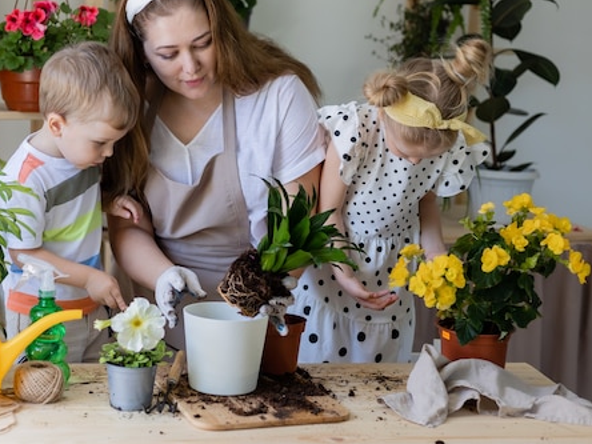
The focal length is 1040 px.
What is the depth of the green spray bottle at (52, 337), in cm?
161.8
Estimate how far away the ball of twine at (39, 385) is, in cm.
152.3
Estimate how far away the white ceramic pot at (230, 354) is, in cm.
156.6
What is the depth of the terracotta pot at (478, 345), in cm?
169.7
